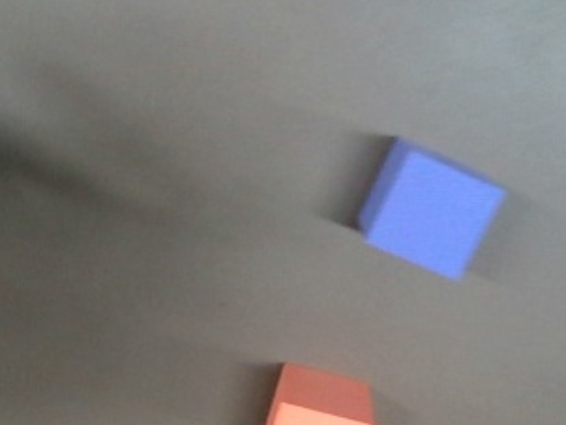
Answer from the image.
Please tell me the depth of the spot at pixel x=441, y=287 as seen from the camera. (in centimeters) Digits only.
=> 49.6
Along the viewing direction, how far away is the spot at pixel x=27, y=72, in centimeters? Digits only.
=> 47.3
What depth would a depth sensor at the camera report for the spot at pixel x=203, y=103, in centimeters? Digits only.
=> 47.3
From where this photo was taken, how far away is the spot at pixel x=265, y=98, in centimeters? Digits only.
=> 47.0
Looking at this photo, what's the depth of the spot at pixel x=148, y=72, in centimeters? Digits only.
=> 46.9
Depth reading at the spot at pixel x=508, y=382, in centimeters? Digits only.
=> 51.2
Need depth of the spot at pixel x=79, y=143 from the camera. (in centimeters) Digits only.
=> 48.3
